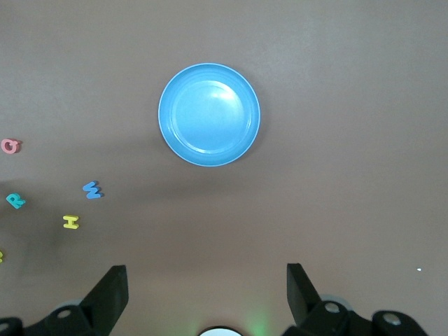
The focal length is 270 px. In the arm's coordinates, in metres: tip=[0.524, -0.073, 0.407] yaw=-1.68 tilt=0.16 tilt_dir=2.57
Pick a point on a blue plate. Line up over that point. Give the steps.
Blue plate: at (208, 114)
Spot straight below the gripper: (232, 148)
Gap right in the picture ≈ -0.045 m
Gap up in the picture ≈ 0.065 m
Picture right, in the arm's axes = (cos(yaw), sin(yaw)) = (cos(-1.68), sin(-1.68)) = (-0.109, -0.994)
Picture up, in the arm's axes = (-sin(yaw), cos(yaw)) = (0.994, -0.109)
Move = gap right × picture right + gap up × picture up = -0.045 × (-0.109, -0.994) + 0.065 × (0.994, -0.109) = (0.070, 0.038) m
Target = tip + move = (0.524, -0.073) + (0.070, 0.038) = (0.594, -0.035) m
Length of the move = √(0.070² + 0.038²) = 0.080 m
Already lined up (within 0.02 m)? 0.080 ≥ 0.02, so no
